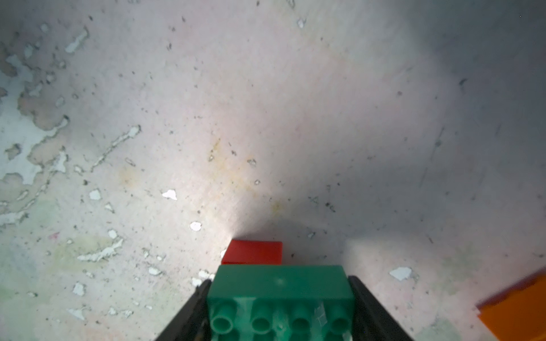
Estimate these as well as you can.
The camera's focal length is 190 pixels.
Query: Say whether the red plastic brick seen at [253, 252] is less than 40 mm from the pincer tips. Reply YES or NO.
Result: YES
